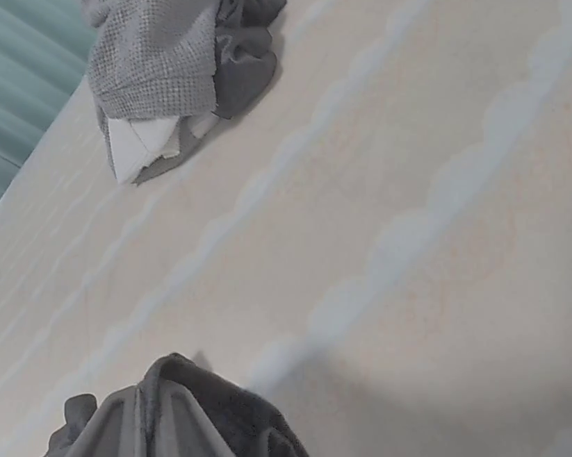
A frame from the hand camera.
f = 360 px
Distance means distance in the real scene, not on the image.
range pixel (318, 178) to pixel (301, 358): 7 cm
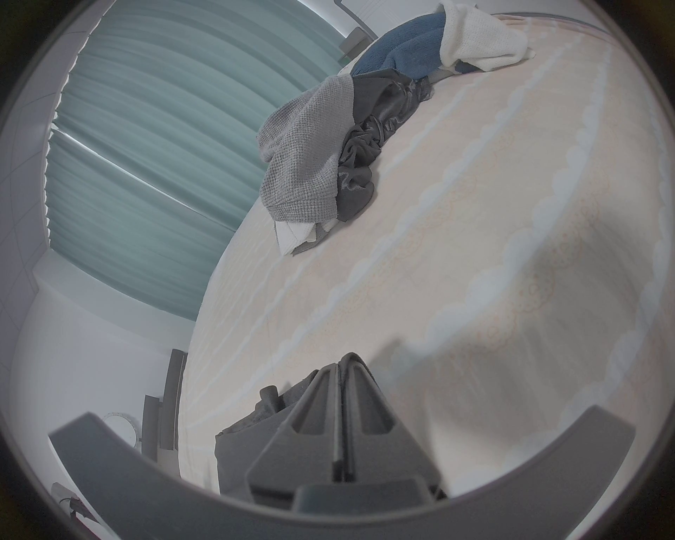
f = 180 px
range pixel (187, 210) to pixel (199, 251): 43 cm
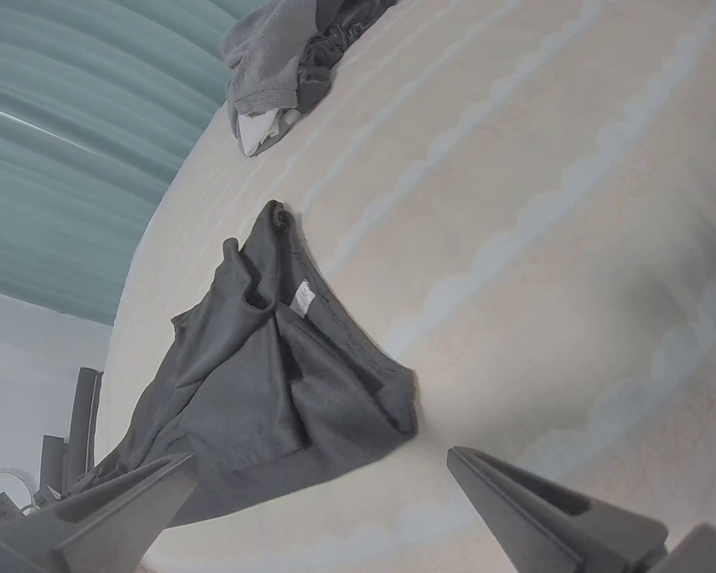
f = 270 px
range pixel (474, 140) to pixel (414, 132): 5 cm
